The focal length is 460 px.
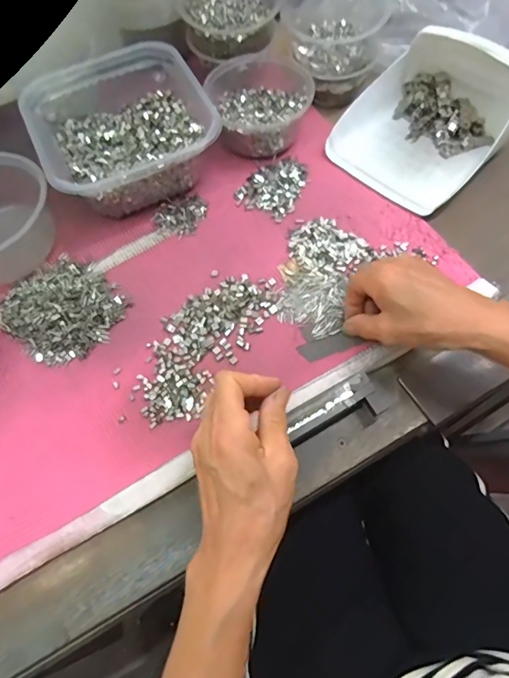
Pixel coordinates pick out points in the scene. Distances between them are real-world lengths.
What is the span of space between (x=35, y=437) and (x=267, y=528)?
0.231 m

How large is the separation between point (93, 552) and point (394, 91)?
567 millimetres

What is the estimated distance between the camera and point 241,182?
0.499 metres

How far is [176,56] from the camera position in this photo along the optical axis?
47.8cm

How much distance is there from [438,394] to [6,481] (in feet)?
1.225

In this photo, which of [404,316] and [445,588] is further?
[445,588]

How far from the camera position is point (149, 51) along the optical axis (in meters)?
0.480

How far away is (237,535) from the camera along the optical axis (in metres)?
0.274

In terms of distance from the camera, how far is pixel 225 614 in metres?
0.261

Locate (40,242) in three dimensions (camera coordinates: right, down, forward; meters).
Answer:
(-0.211, -0.095, 0.453)

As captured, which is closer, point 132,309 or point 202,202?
point 132,309

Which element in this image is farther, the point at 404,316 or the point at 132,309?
the point at 132,309

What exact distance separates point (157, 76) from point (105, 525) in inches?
18.07

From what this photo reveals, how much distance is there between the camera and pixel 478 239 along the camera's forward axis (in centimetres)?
46.3

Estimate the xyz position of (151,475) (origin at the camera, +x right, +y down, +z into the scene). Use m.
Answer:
(-0.085, 0.111, 0.375)

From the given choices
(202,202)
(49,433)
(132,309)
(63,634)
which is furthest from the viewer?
(202,202)

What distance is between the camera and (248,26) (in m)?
0.500

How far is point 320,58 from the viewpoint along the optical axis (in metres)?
0.523

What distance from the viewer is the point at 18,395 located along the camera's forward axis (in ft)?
1.345

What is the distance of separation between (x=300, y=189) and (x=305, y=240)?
0.069 meters

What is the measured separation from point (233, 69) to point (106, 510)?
479mm

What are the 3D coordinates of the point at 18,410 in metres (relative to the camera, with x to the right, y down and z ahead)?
(-0.209, 0.064, 0.405)

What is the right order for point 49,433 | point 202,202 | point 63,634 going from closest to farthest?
1. point 63,634
2. point 49,433
3. point 202,202
